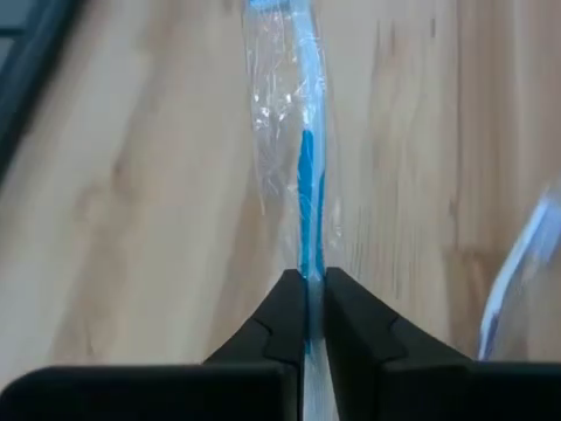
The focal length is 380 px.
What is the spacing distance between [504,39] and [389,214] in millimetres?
143

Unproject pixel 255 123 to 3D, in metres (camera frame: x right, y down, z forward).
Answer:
(-0.017, -0.060, 0.261)

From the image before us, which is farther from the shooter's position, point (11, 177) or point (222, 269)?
point (11, 177)

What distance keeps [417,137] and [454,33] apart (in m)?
0.085

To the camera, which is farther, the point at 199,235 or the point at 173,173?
the point at 173,173

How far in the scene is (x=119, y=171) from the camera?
10.65 inches

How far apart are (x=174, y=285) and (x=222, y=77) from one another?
0.156m

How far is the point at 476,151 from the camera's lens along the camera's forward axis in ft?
0.720

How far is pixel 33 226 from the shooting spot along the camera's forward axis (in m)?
0.269

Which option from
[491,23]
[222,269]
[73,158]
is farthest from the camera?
[73,158]

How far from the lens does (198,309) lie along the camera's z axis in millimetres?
220

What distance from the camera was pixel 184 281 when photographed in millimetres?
229

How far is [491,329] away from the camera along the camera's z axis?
18.4cm

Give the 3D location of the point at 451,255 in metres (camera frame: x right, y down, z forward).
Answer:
(0.091, 0.024, 0.201)

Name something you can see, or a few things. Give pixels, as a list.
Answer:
- wrapped blue toothbrush (305, 164)

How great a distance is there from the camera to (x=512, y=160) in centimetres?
21.3

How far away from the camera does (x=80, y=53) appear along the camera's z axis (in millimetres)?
329

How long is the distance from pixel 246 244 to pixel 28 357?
153 mm
